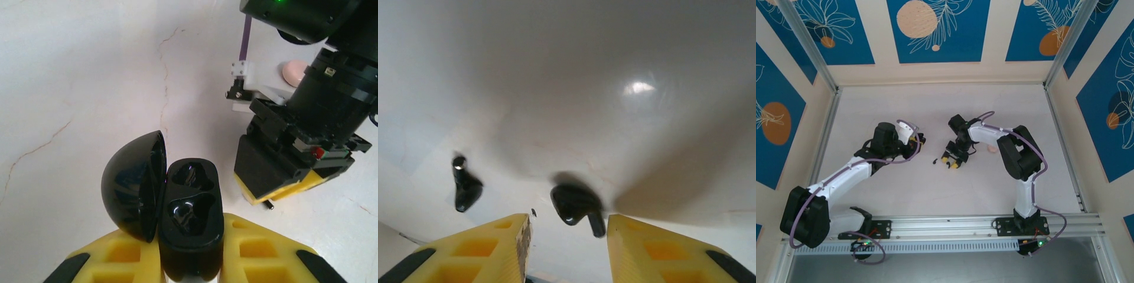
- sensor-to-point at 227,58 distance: 14.4 inches.
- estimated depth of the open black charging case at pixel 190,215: 3.1 inches.
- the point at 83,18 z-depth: 13.6 inches.
